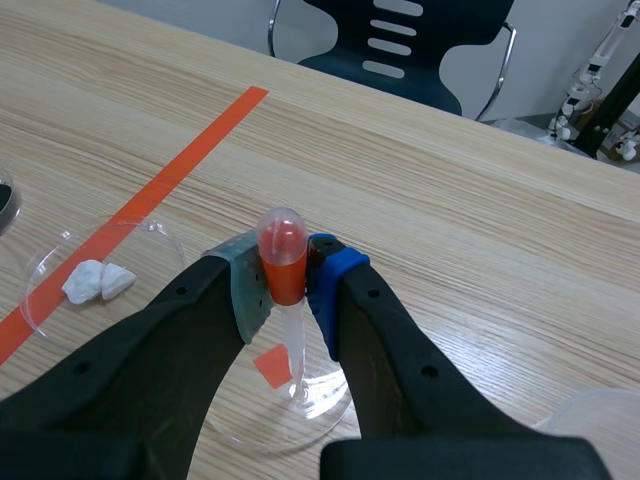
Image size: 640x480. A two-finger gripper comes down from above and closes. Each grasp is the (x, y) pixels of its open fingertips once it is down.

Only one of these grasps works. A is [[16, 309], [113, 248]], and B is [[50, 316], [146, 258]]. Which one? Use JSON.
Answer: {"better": "B", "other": "slips"}

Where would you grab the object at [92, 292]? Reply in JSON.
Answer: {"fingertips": [[53, 315], [146, 262]]}

